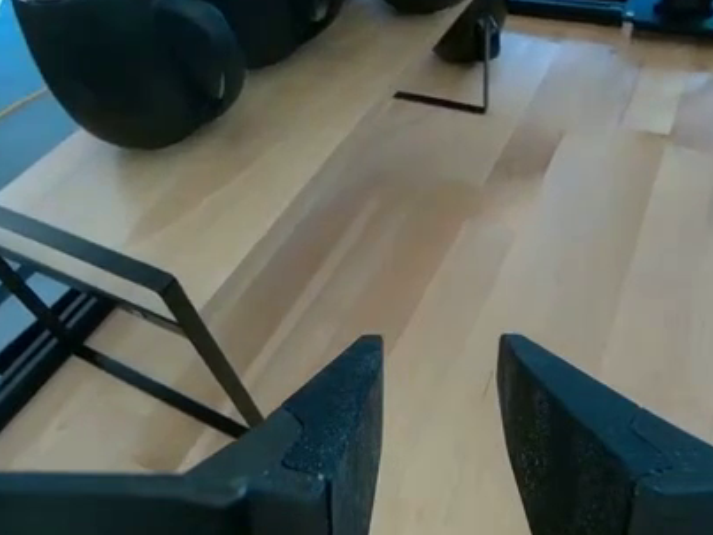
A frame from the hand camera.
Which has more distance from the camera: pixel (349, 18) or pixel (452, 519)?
Pixel (349, 18)
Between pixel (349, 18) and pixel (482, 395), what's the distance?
Roughly 31.1 centimeters
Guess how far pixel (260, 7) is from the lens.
Roughly 38.4 centimeters
